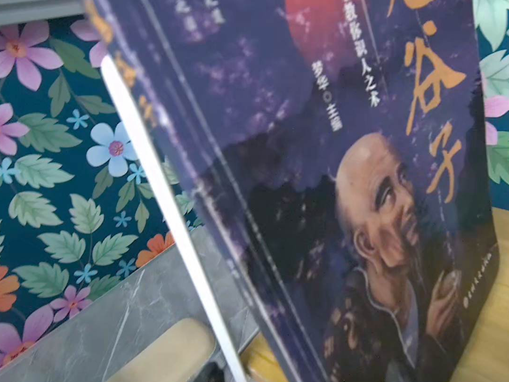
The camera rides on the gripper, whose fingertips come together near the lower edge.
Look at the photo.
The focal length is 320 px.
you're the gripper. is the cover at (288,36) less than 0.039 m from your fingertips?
No.
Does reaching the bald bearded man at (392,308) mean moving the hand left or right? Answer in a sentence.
With respect to the fingers, the bald bearded man at (392,308) is located on the right.
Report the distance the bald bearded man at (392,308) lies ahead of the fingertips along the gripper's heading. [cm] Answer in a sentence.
The bald bearded man at (392,308) lies ahead of the gripper tips, along the gripper axis, by 3.7 cm.
